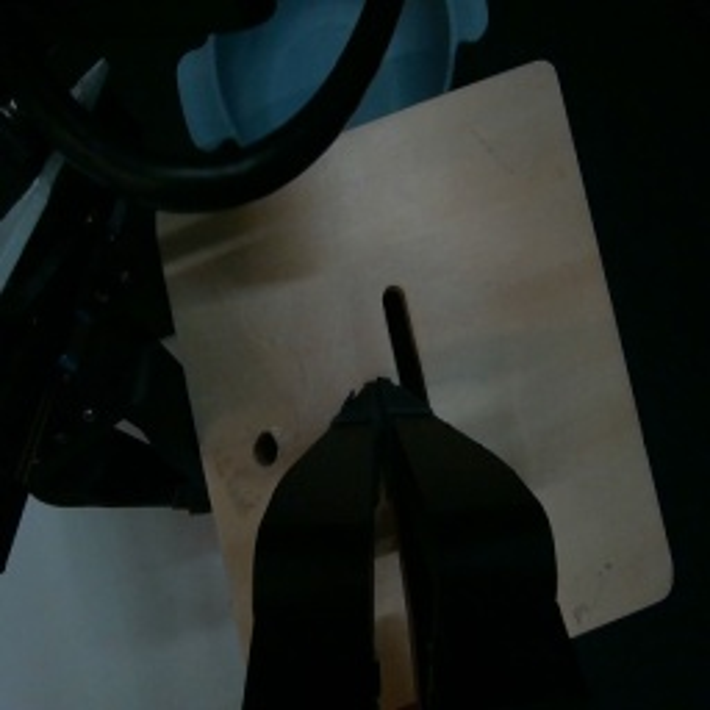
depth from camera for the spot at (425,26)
Approximately 0.241 m
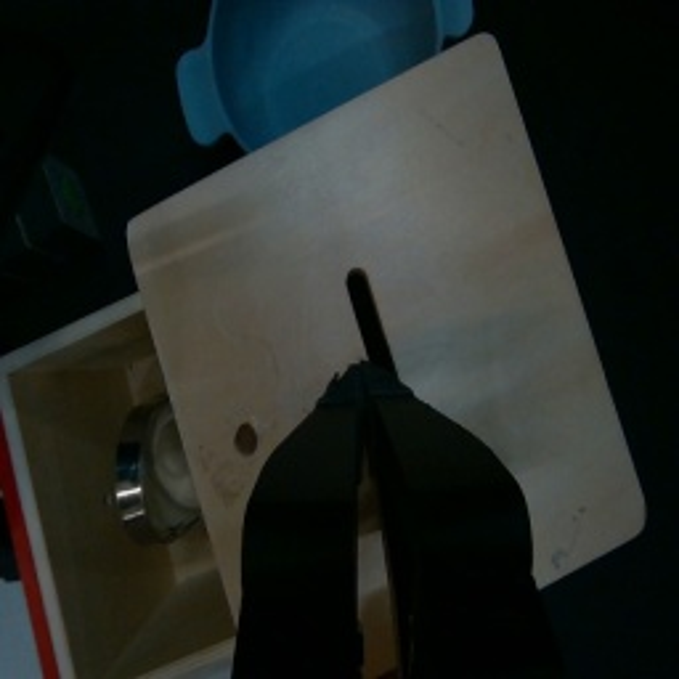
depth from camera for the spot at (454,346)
Approximately 0.158 m
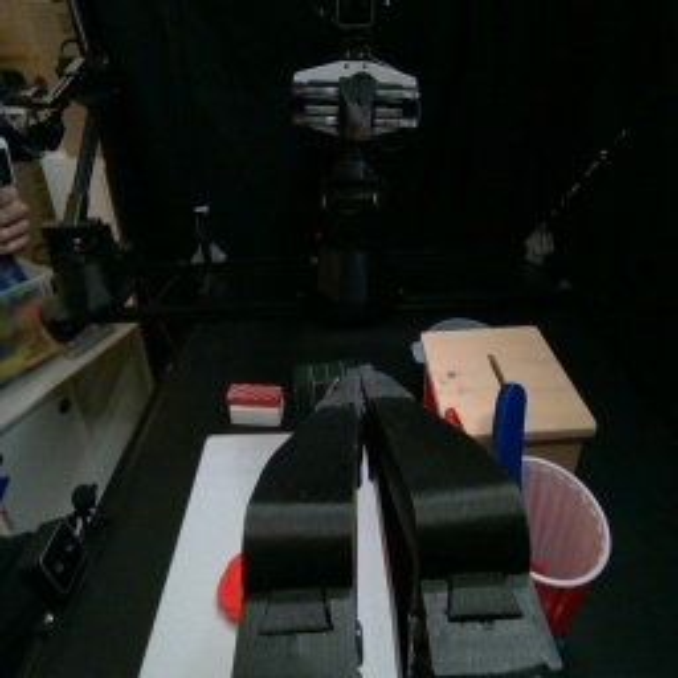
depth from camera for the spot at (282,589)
Approximately 0.071 m
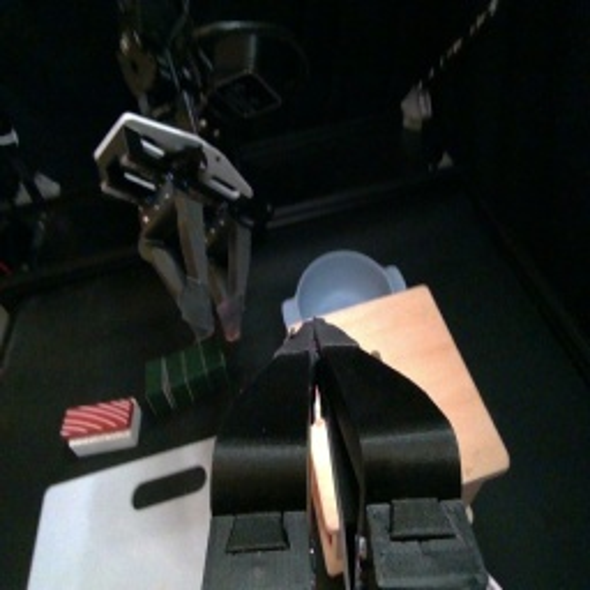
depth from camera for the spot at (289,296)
Approximately 0.530 m
